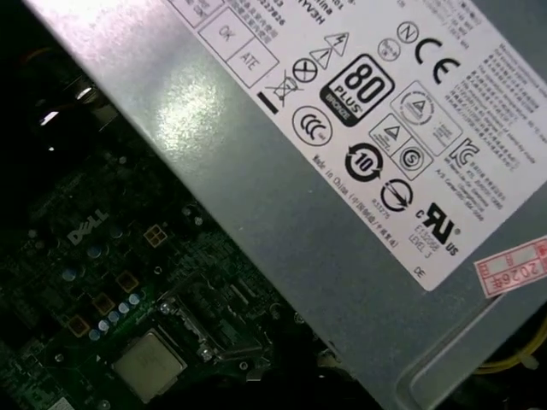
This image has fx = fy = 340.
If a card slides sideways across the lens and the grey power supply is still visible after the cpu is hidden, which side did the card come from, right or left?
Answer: left
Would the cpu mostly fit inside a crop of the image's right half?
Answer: no
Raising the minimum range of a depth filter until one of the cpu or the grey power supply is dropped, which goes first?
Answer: the grey power supply
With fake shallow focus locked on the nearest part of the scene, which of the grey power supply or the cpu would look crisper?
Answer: the grey power supply
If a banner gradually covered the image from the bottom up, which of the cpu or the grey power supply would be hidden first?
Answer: the cpu
